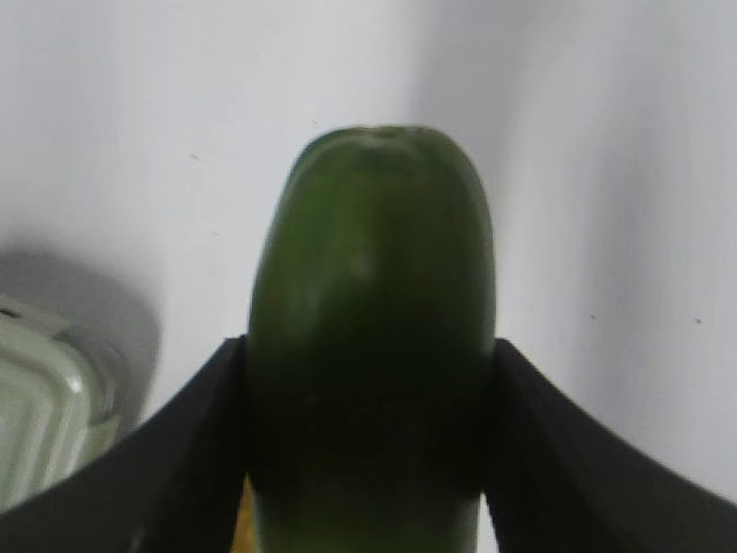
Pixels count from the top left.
Input: How far is the surface at x=400, y=313 away from the surface at x=570, y=345 (cm)?
Output: about 20.8 cm
Input: is the surface at x=400, y=313 behind the surface at x=645, y=90 depth-wise
(yes/no)
Output: no
Input: Is the distance from the camera to the surface at x=719, y=68 greater than the distance to the surface at x=248, y=418? (yes/no)
Output: yes
Input: Please identify which of the surface at x=255, y=381 and the surface at x=486, y=40 is nearest the camera.
Output: the surface at x=255, y=381
